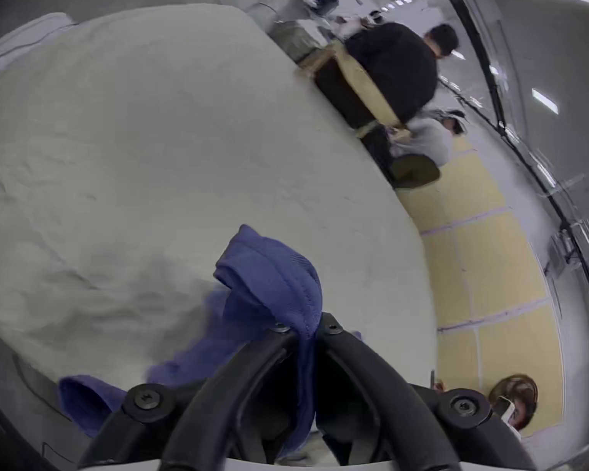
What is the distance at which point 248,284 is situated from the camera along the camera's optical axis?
0.383 ft

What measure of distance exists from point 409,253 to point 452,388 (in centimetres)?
111.0

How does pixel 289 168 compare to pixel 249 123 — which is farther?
pixel 289 168

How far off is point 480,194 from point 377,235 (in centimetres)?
178.5

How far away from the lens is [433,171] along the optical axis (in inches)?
55.04

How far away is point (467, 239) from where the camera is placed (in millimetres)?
1578

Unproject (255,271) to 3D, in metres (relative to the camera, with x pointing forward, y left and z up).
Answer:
(0.121, 0.022, -0.020)

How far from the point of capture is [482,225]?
4.990ft

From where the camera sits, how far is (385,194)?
1220 mm

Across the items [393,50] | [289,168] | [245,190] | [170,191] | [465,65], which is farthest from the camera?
[465,65]

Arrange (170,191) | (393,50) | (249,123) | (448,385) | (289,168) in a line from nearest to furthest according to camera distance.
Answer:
(170,191) < (249,123) < (289,168) < (393,50) < (448,385)

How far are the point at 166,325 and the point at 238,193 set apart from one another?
0.835ft

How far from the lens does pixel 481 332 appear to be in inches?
44.27

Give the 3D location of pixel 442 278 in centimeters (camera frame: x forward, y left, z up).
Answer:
(158.4, -126.7, -40.2)

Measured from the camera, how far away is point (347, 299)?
563 millimetres

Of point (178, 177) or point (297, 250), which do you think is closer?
point (178, 177)

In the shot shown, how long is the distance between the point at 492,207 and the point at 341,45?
198.6 cm

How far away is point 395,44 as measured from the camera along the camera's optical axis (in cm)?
60.7

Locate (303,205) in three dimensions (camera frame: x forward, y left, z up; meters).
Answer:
(0.530, -0.021, 0.073)

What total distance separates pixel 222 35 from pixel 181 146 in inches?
19.18

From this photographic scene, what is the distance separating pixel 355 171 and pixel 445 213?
1.605 meters

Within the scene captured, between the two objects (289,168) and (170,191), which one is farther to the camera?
(289,168)

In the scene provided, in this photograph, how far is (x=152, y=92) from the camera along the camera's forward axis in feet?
0.933
